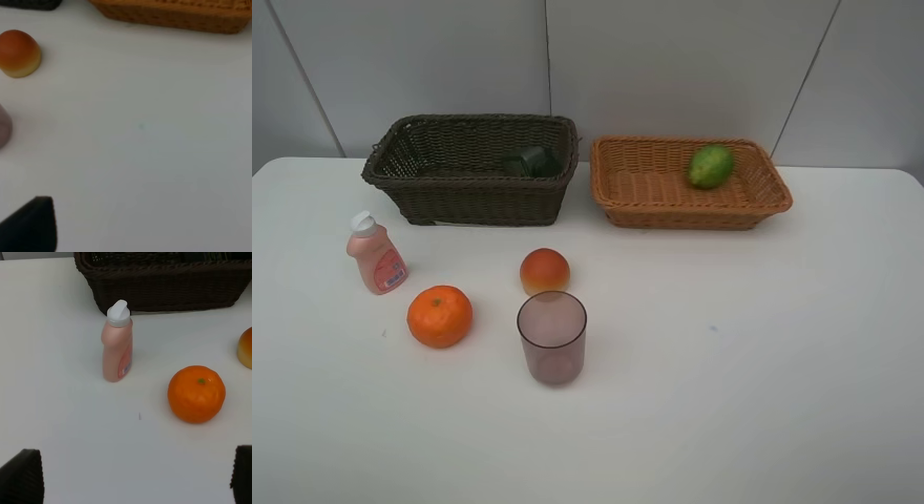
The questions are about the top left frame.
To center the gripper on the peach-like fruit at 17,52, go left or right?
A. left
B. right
A
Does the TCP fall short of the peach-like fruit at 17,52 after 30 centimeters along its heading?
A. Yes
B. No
A
